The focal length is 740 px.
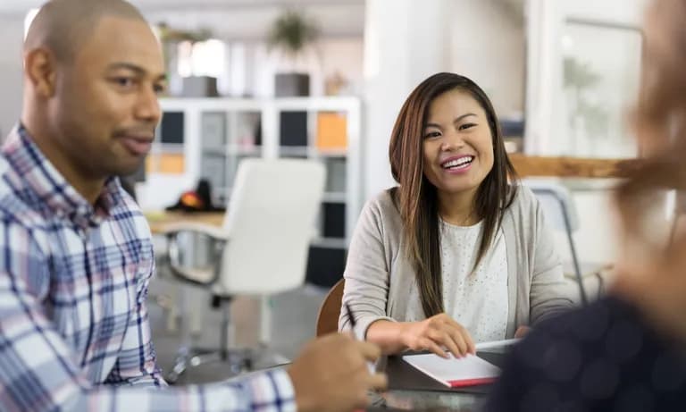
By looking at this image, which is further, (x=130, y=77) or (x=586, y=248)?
(x=586, y=248)

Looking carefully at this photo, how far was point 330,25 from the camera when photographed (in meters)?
9.32

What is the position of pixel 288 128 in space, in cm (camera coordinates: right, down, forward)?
(-48, -68, 648)

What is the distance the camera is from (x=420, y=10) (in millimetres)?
4258

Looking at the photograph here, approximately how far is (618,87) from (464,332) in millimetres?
589

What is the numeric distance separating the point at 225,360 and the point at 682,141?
3.53 meters

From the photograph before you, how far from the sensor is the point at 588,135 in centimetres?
420

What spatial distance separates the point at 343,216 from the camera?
637cm

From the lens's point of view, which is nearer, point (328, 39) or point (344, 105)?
point (344, 105)

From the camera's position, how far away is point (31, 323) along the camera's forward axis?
0.63m

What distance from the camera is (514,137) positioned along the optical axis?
4656 millimetres

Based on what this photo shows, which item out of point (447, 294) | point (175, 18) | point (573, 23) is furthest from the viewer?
point (175, 18)

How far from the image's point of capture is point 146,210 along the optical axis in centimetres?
401

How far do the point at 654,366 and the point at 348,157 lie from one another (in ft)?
19.3

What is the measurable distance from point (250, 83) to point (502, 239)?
9408 mm

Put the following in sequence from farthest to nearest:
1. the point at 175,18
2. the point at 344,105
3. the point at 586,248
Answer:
the point at 175,18, the point at 344,105, the point at 586,248

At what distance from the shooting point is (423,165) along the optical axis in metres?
1.41

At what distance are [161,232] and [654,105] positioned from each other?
3.04 m

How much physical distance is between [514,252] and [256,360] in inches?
105

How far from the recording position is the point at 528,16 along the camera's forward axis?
14.0 ft

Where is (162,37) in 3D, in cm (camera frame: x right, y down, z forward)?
(-110, -102, 450)

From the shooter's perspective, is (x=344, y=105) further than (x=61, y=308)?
Yes

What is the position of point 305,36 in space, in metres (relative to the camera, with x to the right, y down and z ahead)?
(-0.36, -1.61, 7.00)
